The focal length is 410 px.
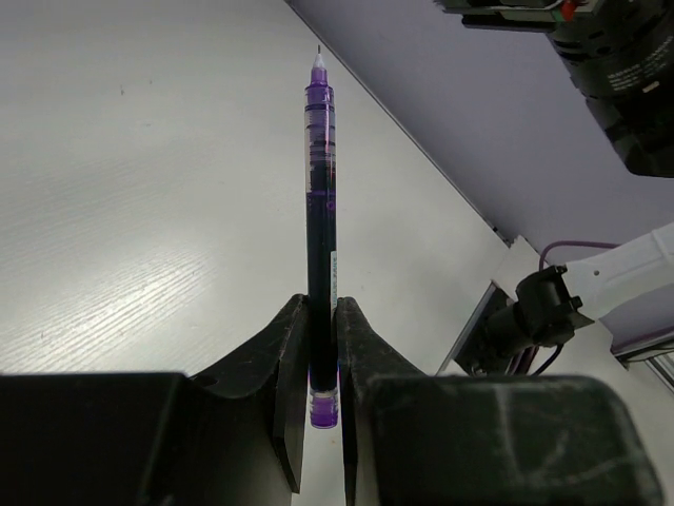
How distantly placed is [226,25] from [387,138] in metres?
0.323

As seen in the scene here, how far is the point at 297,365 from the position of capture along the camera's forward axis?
0.350 feet

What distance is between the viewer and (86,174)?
1.327 ft

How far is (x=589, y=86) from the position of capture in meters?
0.226

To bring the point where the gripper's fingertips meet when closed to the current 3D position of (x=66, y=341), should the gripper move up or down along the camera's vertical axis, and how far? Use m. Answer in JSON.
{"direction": "down", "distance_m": 0.049}

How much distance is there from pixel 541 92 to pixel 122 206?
67.0 cm

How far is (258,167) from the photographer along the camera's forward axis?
0.537m

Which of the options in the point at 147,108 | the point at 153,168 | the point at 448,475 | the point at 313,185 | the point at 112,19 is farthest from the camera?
the point at 112,19

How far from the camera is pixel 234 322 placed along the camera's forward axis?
41.1 centimetres

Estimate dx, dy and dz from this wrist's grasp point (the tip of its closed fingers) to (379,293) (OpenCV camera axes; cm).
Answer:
(5.8, 2.9, 39.0)

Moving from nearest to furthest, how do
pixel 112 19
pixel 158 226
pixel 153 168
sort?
pixel 158 226 < pixel 153 168 < pixel 112 19

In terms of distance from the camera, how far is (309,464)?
0.381m

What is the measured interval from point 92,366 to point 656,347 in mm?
887

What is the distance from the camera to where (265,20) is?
73.0cm

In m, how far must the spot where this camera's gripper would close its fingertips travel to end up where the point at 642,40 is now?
0.197

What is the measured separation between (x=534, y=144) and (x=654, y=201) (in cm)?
21.2

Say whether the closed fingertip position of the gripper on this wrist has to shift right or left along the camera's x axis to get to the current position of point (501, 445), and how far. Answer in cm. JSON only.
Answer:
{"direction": "right", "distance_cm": 1.8}

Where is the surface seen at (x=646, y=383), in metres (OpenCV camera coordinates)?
(0.594, 0.241, 0.791)

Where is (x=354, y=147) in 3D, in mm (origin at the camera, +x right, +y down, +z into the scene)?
(24, -184, 679)

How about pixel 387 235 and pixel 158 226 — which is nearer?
pixel 158 226

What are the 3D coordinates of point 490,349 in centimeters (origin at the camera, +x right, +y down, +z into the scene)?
(21.5, 12.9, 58.9)

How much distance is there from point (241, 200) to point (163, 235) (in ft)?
0.356

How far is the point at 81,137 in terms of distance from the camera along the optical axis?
0.421 m

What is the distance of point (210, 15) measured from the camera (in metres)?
0.647

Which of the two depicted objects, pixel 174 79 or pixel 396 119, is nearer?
pixel 174 79

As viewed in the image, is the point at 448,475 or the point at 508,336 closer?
the point at 448,475

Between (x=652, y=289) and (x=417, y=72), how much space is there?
55.9 cm
